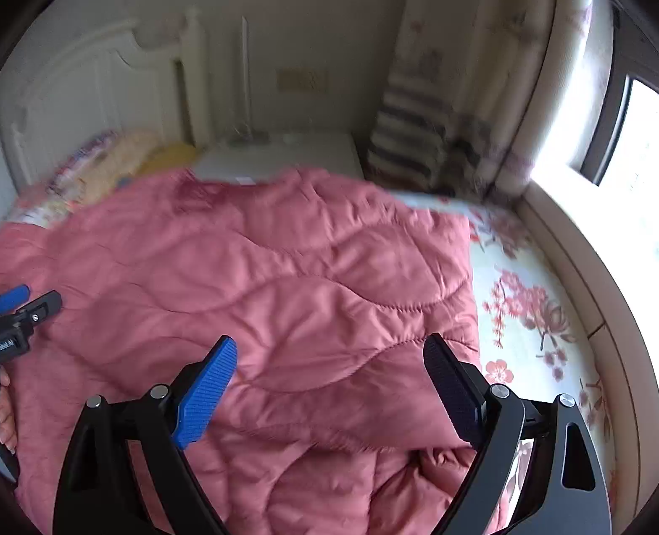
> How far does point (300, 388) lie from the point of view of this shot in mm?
Roughly 142 mm
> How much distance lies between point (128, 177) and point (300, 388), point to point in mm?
Roughly 915 mm
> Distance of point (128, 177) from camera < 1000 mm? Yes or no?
Yes
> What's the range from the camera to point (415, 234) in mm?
Roughly 239 mm
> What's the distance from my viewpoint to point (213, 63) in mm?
Roughly 648 mm
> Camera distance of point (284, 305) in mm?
Roughly 184 mm
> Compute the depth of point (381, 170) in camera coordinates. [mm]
Roughly 665 mm
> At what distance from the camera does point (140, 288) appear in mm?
Roughly 187 mm
